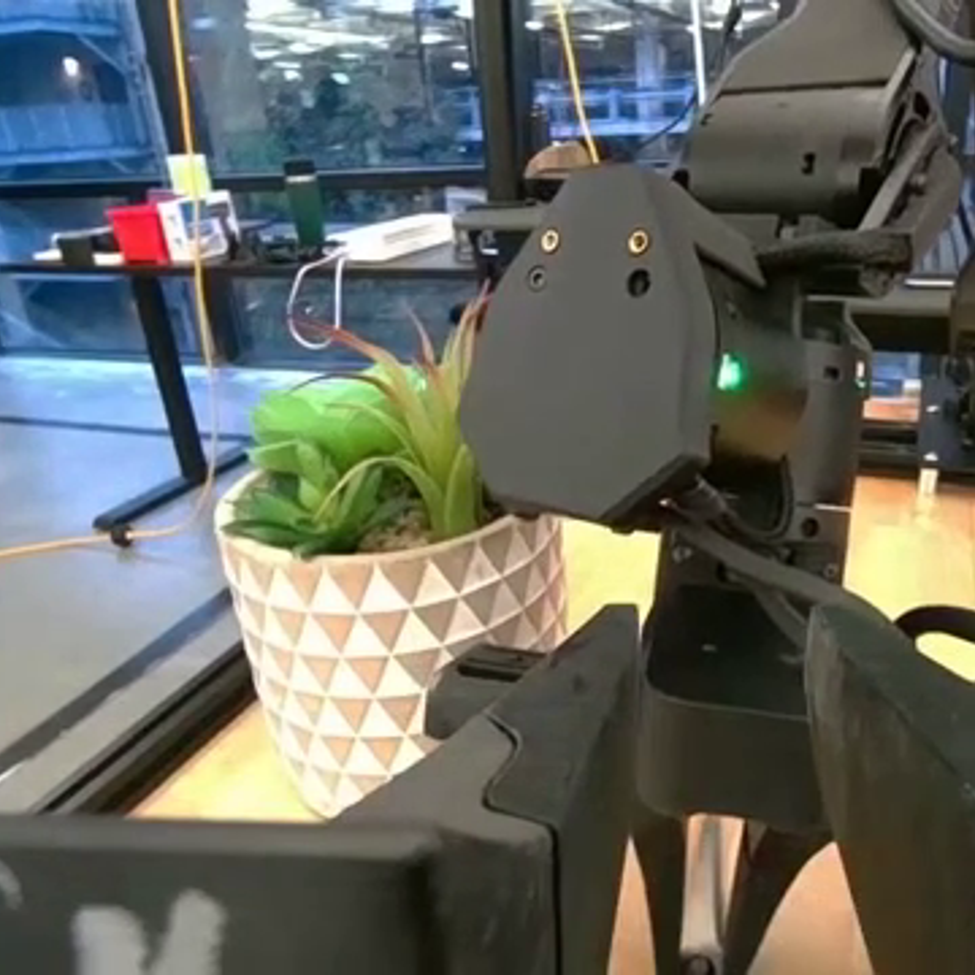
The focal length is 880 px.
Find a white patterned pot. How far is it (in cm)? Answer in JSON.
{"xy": [356, 621], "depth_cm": 29.9}
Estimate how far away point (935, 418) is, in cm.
67.6
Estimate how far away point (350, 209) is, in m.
3.48
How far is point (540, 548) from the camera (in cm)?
33.3
